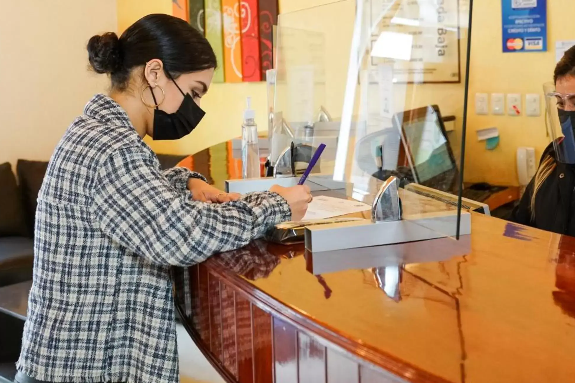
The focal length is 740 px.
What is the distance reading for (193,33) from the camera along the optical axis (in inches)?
69.0

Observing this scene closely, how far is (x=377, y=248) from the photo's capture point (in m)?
1.63

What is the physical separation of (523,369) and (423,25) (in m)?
0.92

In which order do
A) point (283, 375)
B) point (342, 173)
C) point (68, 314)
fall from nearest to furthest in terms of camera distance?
point (283, 375) → point (68, 314) → point (342, 173)

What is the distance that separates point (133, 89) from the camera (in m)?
1.72

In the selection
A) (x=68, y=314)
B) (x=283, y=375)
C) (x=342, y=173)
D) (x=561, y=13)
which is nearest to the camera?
(x=283, y=375)

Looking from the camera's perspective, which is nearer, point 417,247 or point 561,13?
point 417,247

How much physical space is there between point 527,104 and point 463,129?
2.44 metres

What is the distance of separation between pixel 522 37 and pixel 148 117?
2.50 meters

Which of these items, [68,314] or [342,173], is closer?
[68,314]

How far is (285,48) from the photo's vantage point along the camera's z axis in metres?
2.50

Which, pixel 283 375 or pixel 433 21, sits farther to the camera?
pixel 433 21

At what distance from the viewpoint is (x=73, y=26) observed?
570 cm

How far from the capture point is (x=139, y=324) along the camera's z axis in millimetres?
1643

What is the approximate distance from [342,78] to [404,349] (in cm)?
117

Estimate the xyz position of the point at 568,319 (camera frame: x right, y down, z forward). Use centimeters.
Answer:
(45, 21, 118)

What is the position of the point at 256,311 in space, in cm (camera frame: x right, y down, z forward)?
(-6, 23, 143)

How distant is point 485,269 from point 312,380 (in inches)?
17.8

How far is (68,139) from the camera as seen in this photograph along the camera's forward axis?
1565 mm

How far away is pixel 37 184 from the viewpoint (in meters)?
5.26

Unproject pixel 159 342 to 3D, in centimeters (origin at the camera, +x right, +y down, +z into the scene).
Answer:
(-28, 33, 165)

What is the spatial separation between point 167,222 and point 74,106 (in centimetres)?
459

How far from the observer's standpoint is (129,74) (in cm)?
172
